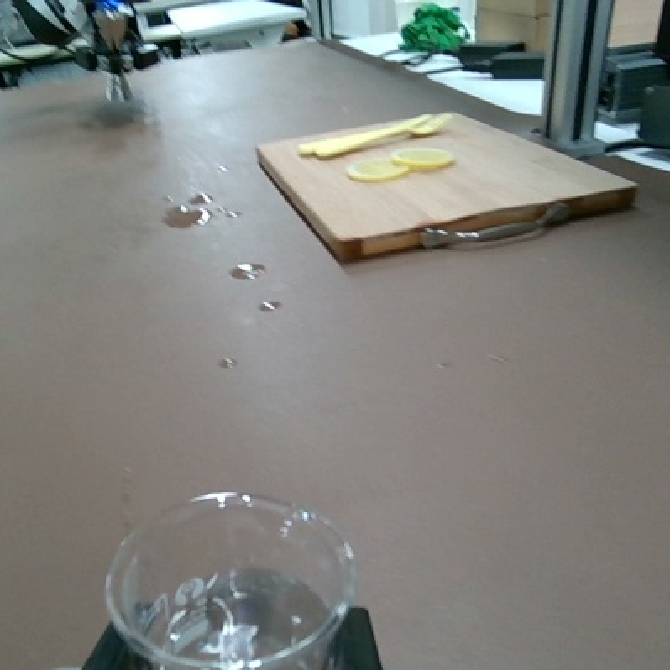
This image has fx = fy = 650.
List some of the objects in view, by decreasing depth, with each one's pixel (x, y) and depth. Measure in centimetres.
green plastic bundle: [434, 29], 131.3 cm
black electronic device: [487, 49], 110.5 cm
black electronic device: [504, 64], 99.4 cm
yellow tongs: [420, 125], 69.9 cm
yellow lemon slice: [413, 158], 59.3 cm
yellow lemon slice: [380, 168], 58.4 cm
wooden cutting board: [497, 177], 54.0 cm

